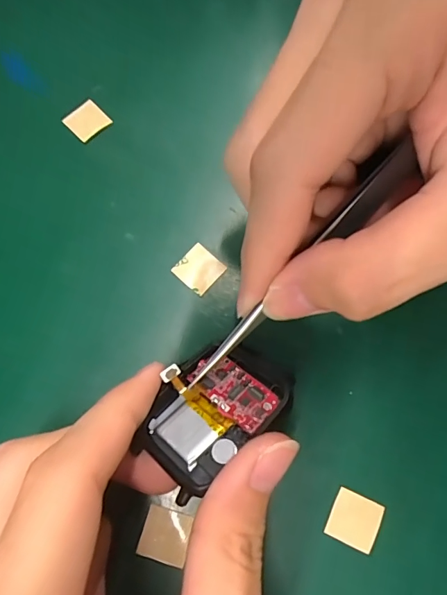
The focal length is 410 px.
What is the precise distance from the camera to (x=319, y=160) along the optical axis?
99 mm

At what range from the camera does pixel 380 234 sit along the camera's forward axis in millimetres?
105

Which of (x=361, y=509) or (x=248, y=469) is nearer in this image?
(x=248, y=469)

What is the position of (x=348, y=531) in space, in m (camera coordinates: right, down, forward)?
(0.040, 0.075, 0.133)

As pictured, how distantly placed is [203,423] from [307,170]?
0.079 m

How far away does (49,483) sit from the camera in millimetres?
94

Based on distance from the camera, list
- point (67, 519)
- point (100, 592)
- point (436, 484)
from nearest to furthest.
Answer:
point (67, 519), point (100, 592), point (436, 484)

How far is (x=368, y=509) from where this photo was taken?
13.5 centimetres

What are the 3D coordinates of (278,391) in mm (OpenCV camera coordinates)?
(17, 30, 130)

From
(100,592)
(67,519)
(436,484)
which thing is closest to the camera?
(67,519)

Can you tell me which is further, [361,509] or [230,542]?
[361,509]

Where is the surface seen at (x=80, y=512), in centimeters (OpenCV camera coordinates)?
(-3.2, 4.8, 9.2)

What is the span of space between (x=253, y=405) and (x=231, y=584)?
0.046 metres

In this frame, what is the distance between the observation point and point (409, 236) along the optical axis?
100 mm

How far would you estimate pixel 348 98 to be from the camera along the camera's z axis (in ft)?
0.302

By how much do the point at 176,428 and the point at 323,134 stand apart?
92 mm

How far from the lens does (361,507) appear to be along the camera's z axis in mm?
134

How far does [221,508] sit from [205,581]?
0.016 m

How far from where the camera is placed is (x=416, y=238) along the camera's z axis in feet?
0.324

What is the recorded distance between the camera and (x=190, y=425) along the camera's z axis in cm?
12.7

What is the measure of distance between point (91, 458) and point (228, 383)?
0.160 feet

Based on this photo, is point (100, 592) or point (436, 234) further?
point (100, 592)

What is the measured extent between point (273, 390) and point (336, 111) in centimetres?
8.1
